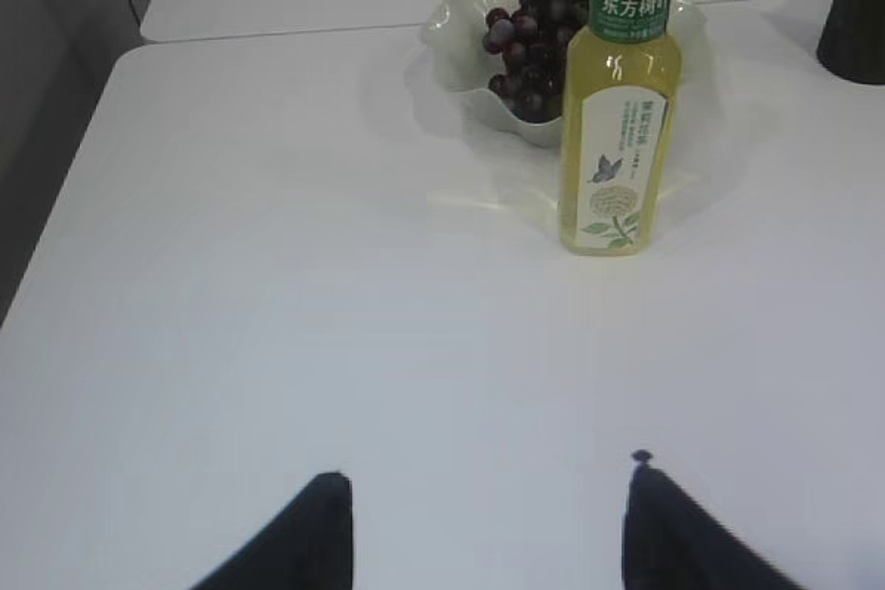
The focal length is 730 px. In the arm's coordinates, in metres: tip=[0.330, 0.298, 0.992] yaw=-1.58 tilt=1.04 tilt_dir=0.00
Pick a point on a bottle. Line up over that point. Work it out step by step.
Bottle: pixel (620, 124)
Where the gripper would land: below the image
Error right in the image ~ 0.073 m
Error up in the image ~ 0.291 m
Image right, in the arm's axes = (cos(yaw), sin(yaw)) = (cos(-1.58), sin(-1.58)) = (-0.009, -1.000)
Image up, in the arm's axes = (-sin(yaw), cos(yaw)) = (1.000, -0.009)
Move = error right * image right + error up * image up = 0.073 * (-0.009, -1.000) + 0.291 * (1.000, -0.009) = (0.290, -0.076) m
Goal = tip + move = (0.330, 0.298) + (0.290, -0.076) = (0.620, 0.222) m
Length of the move = sqrt(0.290**2 + (-0.076)**2) = 0.300 m
Lined up to begin with (within 0.02 m)? 0.300 >= 0.02, so no
